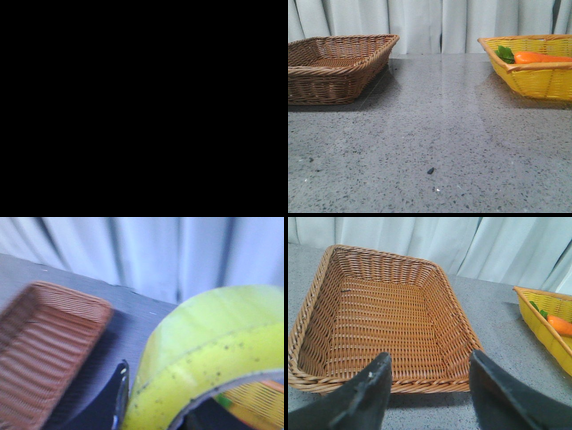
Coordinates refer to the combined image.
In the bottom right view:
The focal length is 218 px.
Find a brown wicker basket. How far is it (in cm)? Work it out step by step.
Location: (314, 328)
Endpoints: (296, 319), (467, 319)
Apparent size = 467 - 296 = 171 px
Real size ≈ 24.6 cm
Depth = focal length × real size / apparent size = 218 × 24.6 / 171 = 31.4 cm
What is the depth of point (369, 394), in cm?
7.5
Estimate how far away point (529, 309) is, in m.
0.503
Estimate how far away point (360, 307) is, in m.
0.401
